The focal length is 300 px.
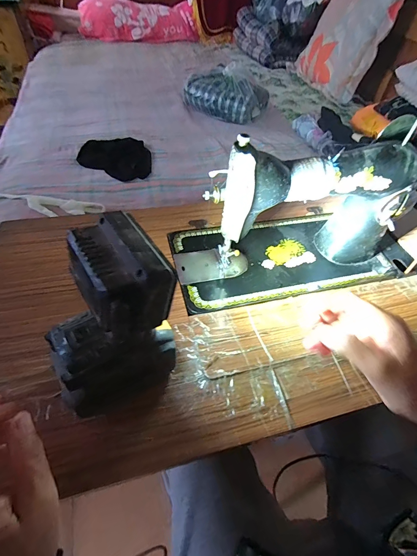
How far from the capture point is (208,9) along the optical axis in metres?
1.830

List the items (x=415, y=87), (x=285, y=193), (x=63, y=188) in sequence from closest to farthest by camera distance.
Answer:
(x=285, y=193) → (x=63, y=188) → (x=415, y=87)

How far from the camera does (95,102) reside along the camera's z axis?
4.044 ft

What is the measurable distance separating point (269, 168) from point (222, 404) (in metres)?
0.282

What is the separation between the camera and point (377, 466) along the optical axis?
498mm

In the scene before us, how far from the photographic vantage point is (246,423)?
33.2 cm

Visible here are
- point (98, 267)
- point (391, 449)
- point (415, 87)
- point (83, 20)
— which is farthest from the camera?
point (83, 20)

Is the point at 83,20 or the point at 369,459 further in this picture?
the point at 83,20

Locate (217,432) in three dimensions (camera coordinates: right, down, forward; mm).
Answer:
(9, 169, 324)

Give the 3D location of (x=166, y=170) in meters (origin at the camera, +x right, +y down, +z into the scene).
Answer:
(-0.122, -0.316, 0.872)

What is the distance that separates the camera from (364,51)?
1.250 metres

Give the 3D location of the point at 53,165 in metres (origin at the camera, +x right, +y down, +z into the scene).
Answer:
(-0.446, -0.322, 0.854)

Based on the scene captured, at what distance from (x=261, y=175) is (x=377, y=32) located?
138.0 cm

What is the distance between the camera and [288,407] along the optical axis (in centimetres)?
34.6

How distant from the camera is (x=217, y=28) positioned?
1.923 metres

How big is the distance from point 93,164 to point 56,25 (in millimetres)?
1526

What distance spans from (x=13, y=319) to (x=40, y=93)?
1.291m

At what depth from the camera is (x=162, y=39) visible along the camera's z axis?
5.881 feet

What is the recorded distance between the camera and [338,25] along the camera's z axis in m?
1.312

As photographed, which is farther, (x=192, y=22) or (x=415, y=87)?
(x=192, y=22)

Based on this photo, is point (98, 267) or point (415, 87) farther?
point (415, 87)

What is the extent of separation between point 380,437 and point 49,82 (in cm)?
176.2

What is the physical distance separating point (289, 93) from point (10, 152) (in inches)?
47.20
